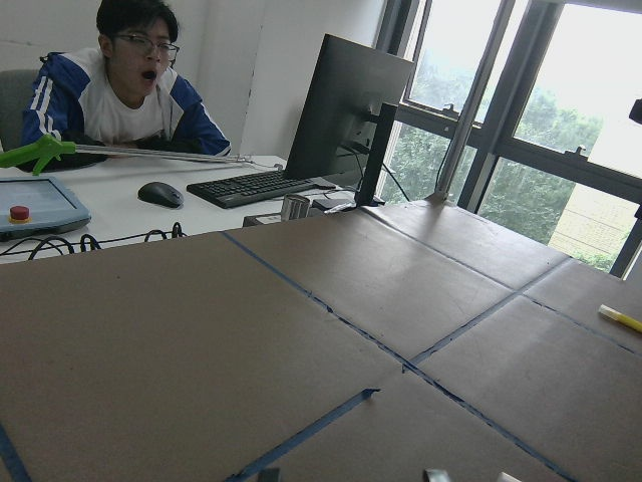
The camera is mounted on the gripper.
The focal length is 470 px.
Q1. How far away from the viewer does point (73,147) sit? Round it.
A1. 1.06 meters

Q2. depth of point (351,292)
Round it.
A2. 0.72 meters

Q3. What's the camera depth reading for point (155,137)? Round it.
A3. 1.44 meters

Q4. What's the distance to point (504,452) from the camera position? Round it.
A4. 0.48 meters

